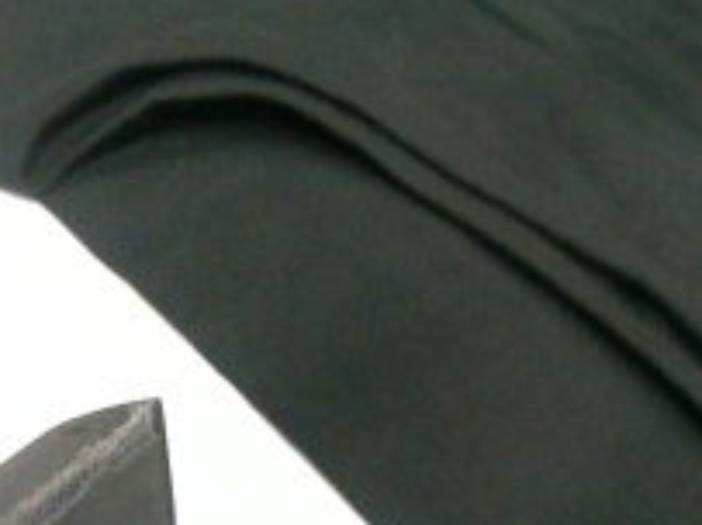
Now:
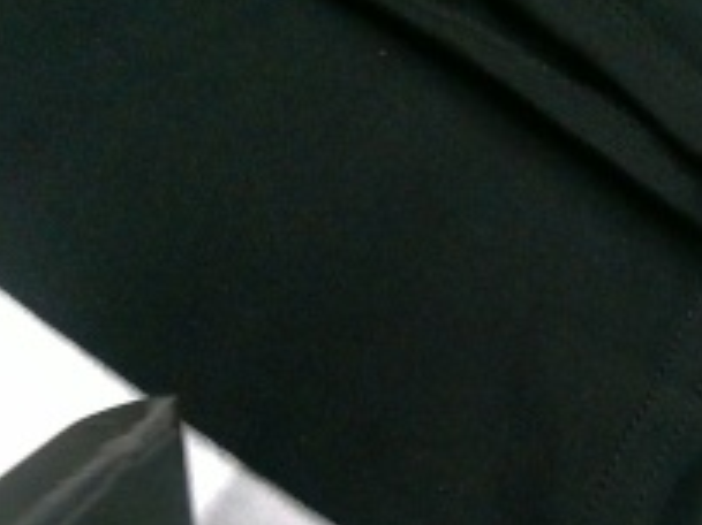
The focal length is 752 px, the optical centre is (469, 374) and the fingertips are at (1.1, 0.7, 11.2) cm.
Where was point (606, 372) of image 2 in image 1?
out of view
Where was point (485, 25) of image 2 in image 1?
[670, 341]
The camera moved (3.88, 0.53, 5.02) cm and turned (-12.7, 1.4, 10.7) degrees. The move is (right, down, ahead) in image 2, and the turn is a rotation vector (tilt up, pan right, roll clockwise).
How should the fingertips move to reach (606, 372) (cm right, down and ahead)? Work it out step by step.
Same point in image 1: out of view, so can't triangulate
Estimated depth ≈ 11.7 cm
Right of the camera = (x - centre x) * depth / focal length = (606 - 469) * 11.7 / 752 = 2.1 cm
Down from the camera = (y - centre y) * depth / focal length = (372 - 374) * 11.7 / 752 = 0.0 cm
From the fingertips = (right, down, depth) - fingertips = (2.1, 0.0, 11.7) - (1.1, 0.7, 11.2) = (1.0, -0.7, 0.5) cm
Between the fingers? maybe
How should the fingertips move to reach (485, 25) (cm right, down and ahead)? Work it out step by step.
Same point in image 1: (670, 341)
Lens distortion: small
Corrected for the turn = (670, 341) rotated by (12.7, -1.4, -10.7) degrees = (632, 134)
Disparity in x = 632 - 485 = 147 px
Pixels from centre = 632 - 469 = 163 px
Depth = (focal length * move right - pixels from centre * move ahead) / disparity = (752 * 3.88 - 163 * 5.02) / 147 = (2917.76 - 818.26) / 147 = 2099.5 / 147 = 14.3 cm
Right of the camera = (x - centre x) * depth / focal length = (485 - 469) * 14.3 / 752 = 0.3 cm
Down from the camera = (y - centre y) * depth / focal length = (25 - 374) * 14.3 / 752 = -6.6 cm
From the fingertips = (right, down, depth) - fingertips = (0.3, -6.6, 14.3) - (1.1, 0.7, 11.2) = (-0.8, -7.3, 3.1) cm
Between the fingers? no
